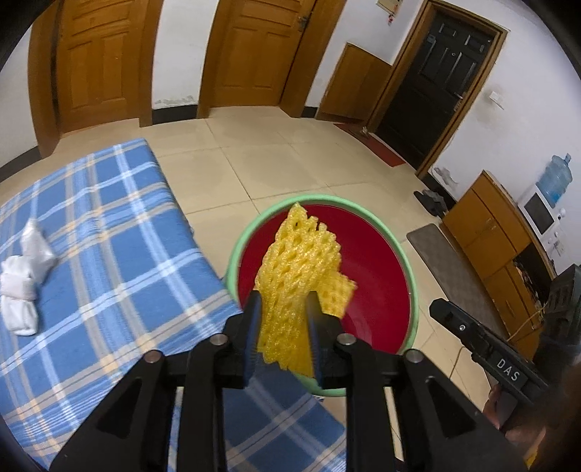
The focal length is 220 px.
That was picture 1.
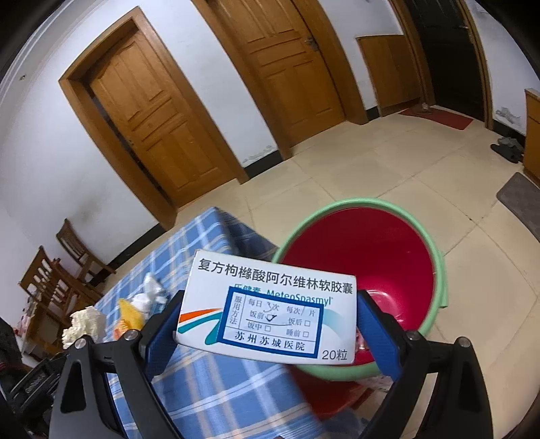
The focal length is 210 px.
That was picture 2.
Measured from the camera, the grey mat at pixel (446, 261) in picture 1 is 1221 mm away.
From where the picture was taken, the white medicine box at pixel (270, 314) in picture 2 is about 92 mm away.
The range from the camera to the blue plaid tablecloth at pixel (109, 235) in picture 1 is 164 mm.
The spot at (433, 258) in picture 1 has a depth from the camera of 1188 mm.
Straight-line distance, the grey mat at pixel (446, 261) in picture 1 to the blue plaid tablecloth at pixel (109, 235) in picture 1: 1634 mm.
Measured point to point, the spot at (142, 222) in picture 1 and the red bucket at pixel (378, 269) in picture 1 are 323 mm apart.
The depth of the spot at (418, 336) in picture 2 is 62 mm.
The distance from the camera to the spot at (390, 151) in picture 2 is 1240 mm.
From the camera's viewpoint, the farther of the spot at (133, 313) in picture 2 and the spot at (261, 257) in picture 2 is the spot at (261, 257) in picture 2.
